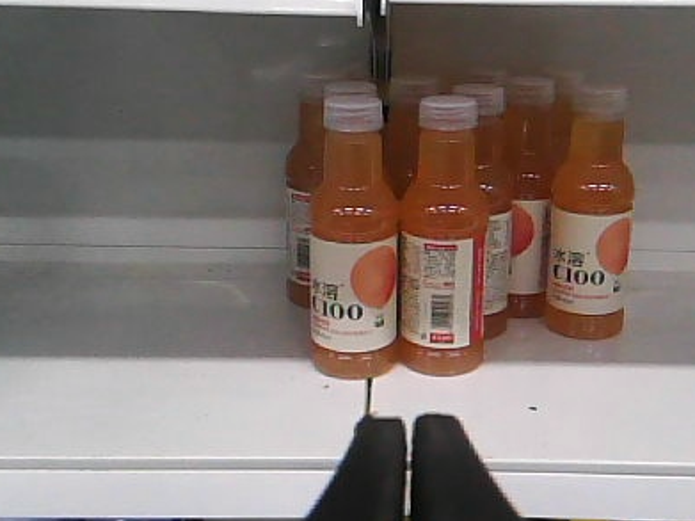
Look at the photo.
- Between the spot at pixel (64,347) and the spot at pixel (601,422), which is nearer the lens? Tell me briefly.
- The closer one is the spot at pixel (601,422).
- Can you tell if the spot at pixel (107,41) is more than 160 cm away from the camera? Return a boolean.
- false
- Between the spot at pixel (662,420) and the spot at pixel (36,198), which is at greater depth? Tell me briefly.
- The spot at pixel (36,198).
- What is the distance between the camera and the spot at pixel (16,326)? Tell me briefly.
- Approximately 72.5 cm.
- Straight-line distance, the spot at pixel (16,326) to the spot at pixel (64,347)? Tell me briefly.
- They're about 6.4 cm apart.
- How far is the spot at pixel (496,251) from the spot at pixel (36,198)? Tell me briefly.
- Roughly 45.1 cm in a straight line.
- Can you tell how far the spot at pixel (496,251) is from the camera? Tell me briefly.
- The camera is 65.6 cm from the spot at pixel (496,251).
